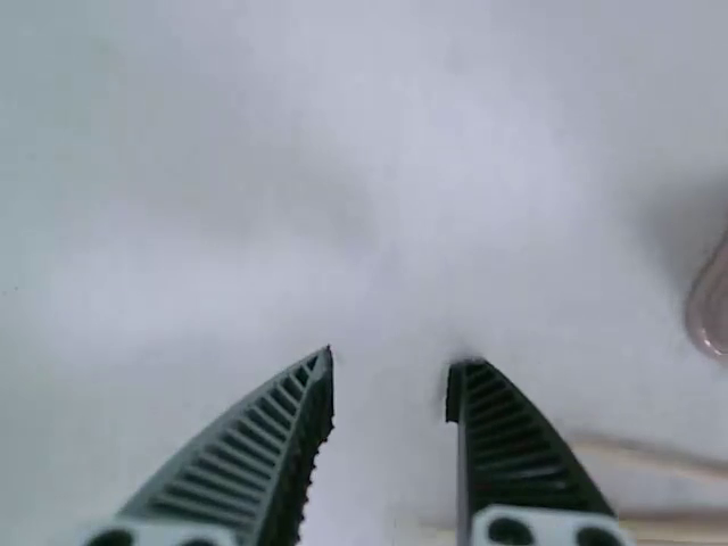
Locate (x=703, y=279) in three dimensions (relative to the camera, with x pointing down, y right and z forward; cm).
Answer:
(0.4, 10.6, 15.7)

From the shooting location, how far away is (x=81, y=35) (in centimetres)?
13.0

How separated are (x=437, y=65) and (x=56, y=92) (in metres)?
0.099

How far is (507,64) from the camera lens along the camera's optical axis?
13.8cm

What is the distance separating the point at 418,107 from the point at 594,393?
10.6 centimetres

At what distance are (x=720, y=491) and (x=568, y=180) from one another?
0.412 feet

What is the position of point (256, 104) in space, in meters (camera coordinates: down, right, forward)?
(-0.043, -0.025, 0.137)

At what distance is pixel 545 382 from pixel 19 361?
0.525 feet

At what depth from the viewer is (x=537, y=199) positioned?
0.148 m

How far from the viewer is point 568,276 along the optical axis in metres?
0.155

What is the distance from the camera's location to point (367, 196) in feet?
0.475

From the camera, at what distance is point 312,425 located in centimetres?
10.9

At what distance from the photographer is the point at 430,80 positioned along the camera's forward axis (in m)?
0.138

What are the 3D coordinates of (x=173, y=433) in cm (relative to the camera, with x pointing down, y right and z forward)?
(5.2, -5.6, 16.2)

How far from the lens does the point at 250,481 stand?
8.8cm

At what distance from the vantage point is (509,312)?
0.157 metres

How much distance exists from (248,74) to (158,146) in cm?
3.1

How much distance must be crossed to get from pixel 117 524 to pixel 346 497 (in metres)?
0.107
